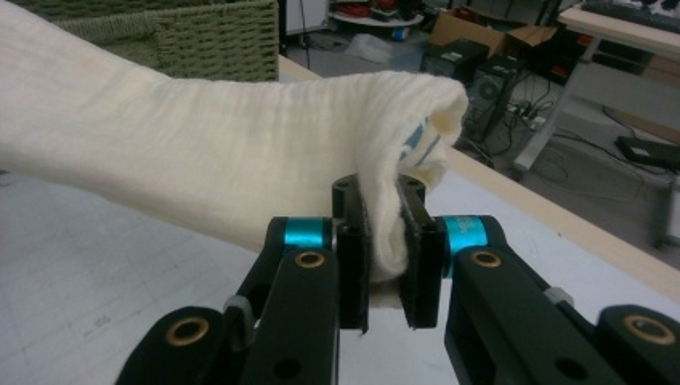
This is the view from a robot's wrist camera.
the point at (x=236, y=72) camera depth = 0.4 m.
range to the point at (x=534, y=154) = 1.6 m.
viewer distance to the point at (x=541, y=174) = 1.6 m.
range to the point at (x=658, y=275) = 0.3 m.
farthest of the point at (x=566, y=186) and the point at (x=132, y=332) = The point at (x=566, y=186).
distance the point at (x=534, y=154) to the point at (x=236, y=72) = 1.5 m.
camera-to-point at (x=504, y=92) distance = 1.5 m.
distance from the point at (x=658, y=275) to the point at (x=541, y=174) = 1.4 m.
